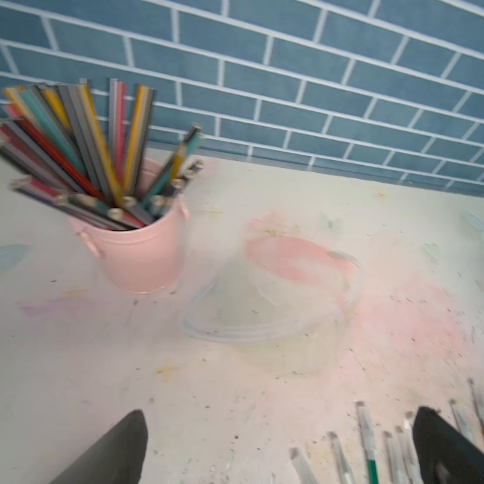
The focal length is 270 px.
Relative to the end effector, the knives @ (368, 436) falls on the right.
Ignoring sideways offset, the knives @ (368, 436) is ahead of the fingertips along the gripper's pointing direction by 0.122 meters.
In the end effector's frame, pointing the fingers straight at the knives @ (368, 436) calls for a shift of 0.097 meters right and 0.213 meters down.
